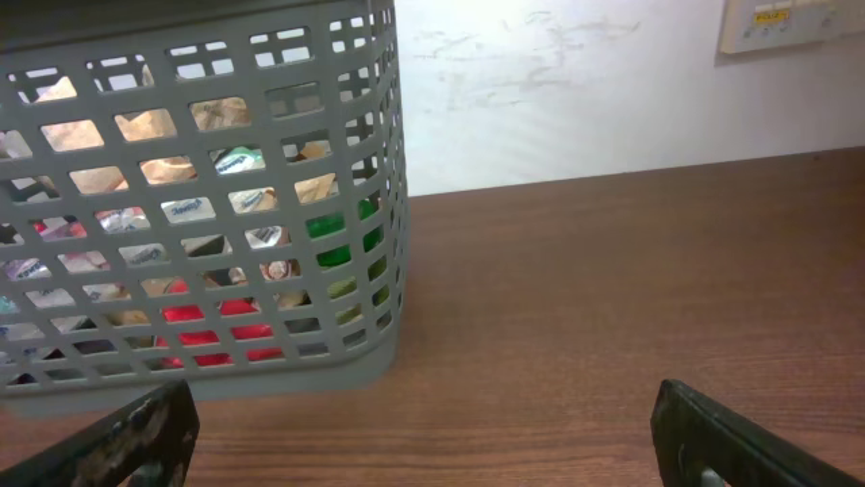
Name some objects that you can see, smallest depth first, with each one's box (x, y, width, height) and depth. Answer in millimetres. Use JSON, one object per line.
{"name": "brown paper bag", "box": [116, 111, 80, 78], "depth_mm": 209}
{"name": "brown paper bag", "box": [38, 77, 86, 118], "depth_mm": 210}
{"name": "gray plastic basket", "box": [0, 0, 408, 414], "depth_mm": 219}
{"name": "brown paper bag", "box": [295, 142, 40, 62], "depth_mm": 241}
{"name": "green plastic bottle", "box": [307, 200, 75, 68], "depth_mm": 255}
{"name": "red plastic package", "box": [157, 280, 125, 88], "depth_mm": 277}

